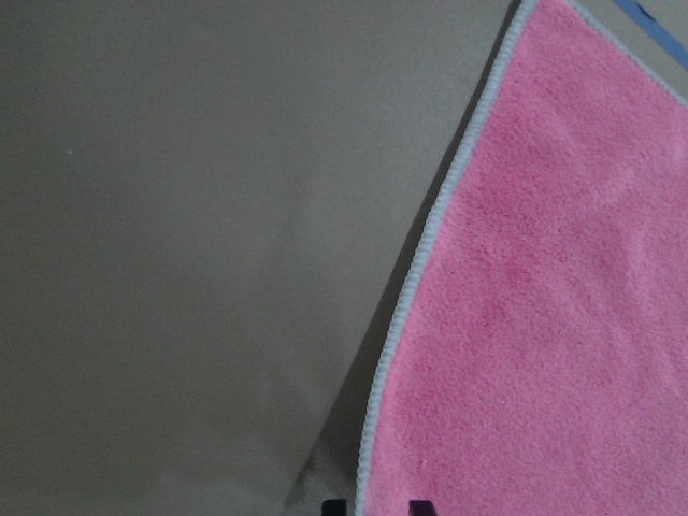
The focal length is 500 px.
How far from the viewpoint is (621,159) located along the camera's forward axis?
229 mm

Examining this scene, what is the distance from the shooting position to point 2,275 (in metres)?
0.147

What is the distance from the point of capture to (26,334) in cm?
14.8

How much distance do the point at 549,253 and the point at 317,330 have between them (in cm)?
10.6

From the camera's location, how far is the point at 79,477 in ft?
0.496

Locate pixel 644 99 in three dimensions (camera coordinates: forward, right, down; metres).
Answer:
(0.239, 0.145, -0.077)

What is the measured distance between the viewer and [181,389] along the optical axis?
163 millimetres

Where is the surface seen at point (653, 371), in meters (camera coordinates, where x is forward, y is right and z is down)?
(0.229, 0.142, 0.051)

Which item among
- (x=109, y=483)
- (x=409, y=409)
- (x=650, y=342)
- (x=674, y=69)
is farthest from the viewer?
(x=674, y=69)

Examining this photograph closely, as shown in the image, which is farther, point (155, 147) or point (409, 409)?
point (409, 409)

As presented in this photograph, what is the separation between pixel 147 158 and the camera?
0.163 metres

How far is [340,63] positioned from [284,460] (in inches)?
5.74

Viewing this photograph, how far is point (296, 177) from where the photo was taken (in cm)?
18.0

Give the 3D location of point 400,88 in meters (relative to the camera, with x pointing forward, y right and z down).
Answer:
(0.196, 0.022, -0.068)

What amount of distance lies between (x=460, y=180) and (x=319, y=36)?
77 mm

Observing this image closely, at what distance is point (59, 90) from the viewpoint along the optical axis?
0.154m

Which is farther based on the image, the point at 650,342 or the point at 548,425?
the point at 650,342

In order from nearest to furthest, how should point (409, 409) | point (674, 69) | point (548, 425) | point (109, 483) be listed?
point (109, 483) → point (409, 409) → point (548, 425) → point (674, 69)

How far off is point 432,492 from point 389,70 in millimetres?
162

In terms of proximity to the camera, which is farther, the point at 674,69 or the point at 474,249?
the point at 674,69

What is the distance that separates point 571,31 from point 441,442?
18.9 cm

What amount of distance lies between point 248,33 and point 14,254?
105 mm

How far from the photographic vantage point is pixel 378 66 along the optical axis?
194 millimetres
